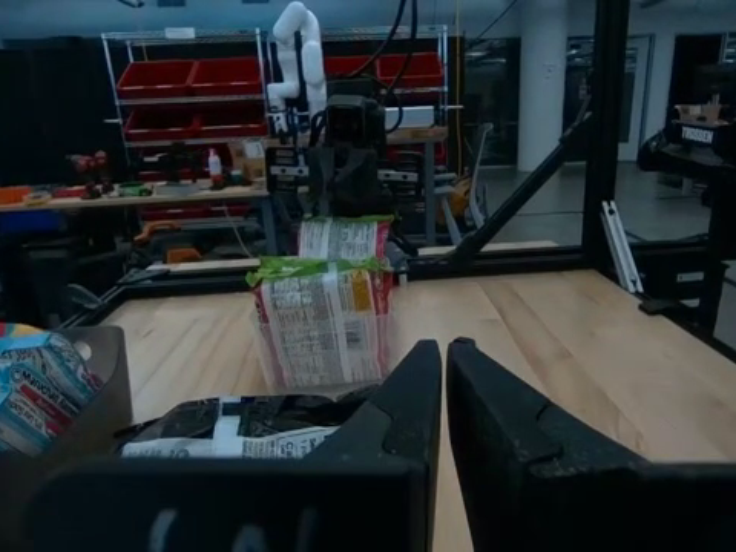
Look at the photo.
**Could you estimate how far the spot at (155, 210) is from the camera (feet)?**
9.9

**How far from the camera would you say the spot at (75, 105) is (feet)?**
12.5

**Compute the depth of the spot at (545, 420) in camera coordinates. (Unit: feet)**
0.2

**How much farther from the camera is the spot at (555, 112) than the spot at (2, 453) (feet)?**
13.4

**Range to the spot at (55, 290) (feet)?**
8.5

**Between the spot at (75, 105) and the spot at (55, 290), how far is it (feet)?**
6.2

